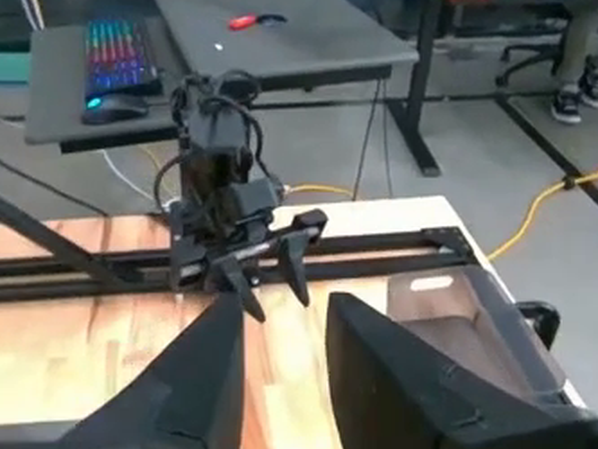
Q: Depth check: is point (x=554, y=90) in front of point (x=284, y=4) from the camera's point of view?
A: No
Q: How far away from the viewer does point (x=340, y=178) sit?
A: 2.7 m
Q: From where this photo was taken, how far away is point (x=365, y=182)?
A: 2.7 m
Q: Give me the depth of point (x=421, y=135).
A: 3.1 m
